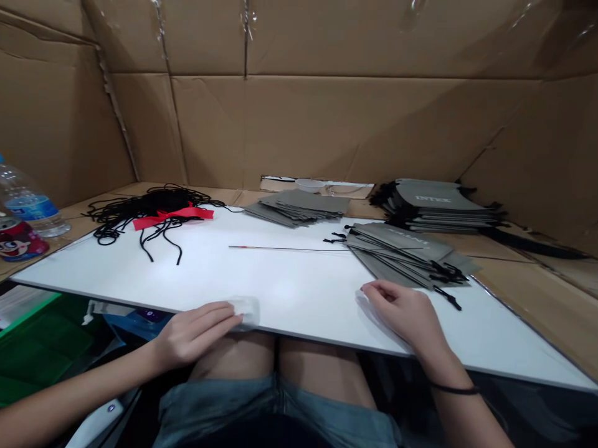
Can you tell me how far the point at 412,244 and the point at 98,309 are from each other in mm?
820

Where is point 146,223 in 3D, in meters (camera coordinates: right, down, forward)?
(-0.390, -0.001, 0.431)

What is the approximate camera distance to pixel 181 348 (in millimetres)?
181

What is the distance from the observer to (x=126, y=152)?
22.84 inches

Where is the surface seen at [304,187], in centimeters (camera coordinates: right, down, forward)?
(1.6, -18.3, 77.1)

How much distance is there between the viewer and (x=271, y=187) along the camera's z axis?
761 mm

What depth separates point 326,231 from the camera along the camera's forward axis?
550 millimetres

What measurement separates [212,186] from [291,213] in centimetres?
38.1

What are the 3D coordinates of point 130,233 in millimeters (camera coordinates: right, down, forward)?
(-397, 31, 391)

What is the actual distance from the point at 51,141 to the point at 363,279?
0.83 metres

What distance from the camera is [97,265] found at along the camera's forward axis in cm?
29.2

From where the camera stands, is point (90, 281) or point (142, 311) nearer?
point (90, 281)

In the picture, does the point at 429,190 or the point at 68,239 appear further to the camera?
the point at 429,190

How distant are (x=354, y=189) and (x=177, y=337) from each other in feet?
2.94

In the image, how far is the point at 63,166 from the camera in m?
0.39

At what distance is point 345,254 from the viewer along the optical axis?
46.4cm

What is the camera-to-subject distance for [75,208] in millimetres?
424

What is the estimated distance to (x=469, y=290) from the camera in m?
0.43

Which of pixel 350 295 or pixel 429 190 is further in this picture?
pixel 429 190

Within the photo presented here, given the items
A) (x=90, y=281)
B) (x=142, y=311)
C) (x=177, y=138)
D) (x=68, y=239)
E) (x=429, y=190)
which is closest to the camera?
(x=90, y=281)

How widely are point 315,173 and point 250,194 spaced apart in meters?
0.25

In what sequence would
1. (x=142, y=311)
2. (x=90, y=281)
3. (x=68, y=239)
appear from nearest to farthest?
(x=90, y=281), (x=68, y=239), (x=142, y=311)

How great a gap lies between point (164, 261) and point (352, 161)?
26.74 inches
